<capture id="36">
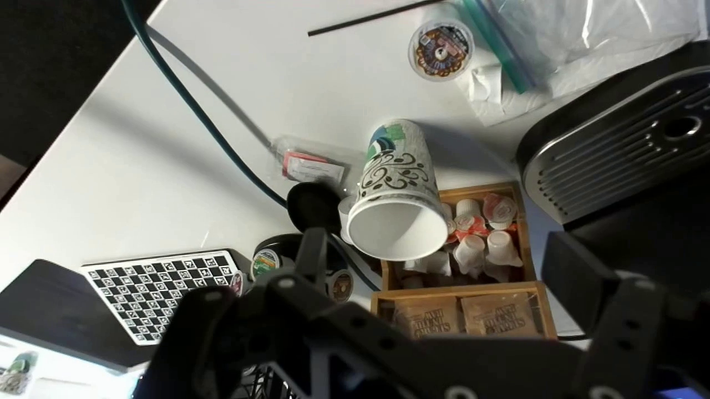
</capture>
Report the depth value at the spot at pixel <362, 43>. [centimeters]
Roughly 35.6cm from the viewpoint.
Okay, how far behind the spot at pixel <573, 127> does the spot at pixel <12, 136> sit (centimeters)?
That's about 144.8cm.
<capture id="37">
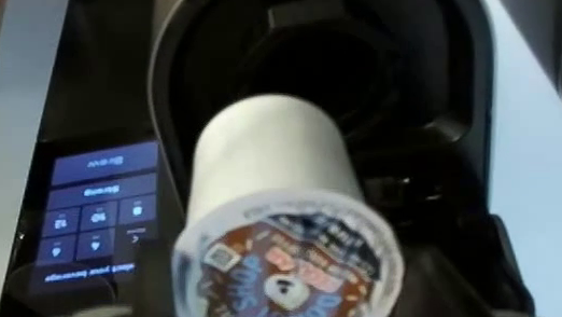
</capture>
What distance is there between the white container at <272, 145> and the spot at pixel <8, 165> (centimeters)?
Somewhere around 51.2cm.
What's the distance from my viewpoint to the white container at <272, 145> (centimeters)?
Its depth is about 16.7cm.
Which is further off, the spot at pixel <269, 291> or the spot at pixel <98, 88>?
Looks like the spot at pixel <98, 88>.
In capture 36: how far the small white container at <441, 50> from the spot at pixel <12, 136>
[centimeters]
About 220.4cm apart.
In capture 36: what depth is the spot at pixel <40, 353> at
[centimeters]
Depth: 113.4cm.
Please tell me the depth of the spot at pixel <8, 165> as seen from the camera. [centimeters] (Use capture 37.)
Approximately 62.8cm.
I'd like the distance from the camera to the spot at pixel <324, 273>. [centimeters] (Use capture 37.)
That's 16.2cm.
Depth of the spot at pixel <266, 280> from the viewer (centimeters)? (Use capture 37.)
It's roughly 16.1cm from the lens.
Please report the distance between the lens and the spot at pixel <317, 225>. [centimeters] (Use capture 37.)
Depth: 15.7cm.
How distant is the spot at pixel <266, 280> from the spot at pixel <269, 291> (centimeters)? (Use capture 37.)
About 0.3cm, straight-line.
